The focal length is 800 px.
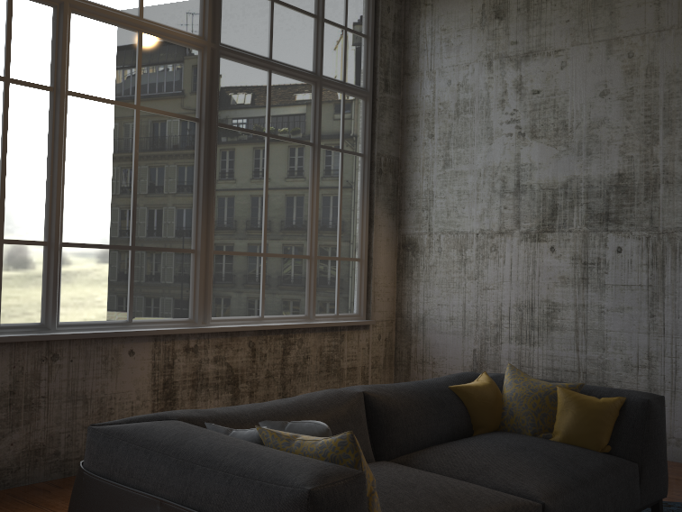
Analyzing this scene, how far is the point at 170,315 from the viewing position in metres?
6.12

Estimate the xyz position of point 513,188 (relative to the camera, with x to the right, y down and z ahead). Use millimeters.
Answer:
(1607, -624, 7444)

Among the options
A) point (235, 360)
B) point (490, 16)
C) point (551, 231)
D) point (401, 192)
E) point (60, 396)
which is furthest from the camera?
point (401, 192)

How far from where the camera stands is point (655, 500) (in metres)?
4.27

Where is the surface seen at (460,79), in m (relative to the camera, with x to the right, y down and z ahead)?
(1.18, -1.73, 7.85)

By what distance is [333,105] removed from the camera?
24.9ft

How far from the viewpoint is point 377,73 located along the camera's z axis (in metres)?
8.01

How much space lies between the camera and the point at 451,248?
309 inches

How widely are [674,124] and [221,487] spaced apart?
5391 mm

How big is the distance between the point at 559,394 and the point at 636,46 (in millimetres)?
3732

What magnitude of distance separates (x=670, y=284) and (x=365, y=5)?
12.8ft

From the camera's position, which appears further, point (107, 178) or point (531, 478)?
point (107, 178)

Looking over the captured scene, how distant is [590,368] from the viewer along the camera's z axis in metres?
6.92

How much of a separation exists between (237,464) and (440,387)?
210 centimetres

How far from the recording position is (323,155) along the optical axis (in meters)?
7.48

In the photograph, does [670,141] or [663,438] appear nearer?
[663,438]

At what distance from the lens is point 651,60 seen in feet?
21.9

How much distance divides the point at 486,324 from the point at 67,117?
4206 mm

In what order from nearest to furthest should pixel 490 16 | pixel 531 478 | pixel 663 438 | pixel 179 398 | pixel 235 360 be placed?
pixel 531 478, pixel 663 438, pixel 179 398, pixel 235 360, pixel 490 16

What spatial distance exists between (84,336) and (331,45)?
372 cm

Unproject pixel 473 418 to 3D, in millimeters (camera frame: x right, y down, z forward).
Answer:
(734, 902, 4444)

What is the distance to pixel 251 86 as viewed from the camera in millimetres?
6756

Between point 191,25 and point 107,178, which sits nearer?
point 107,178
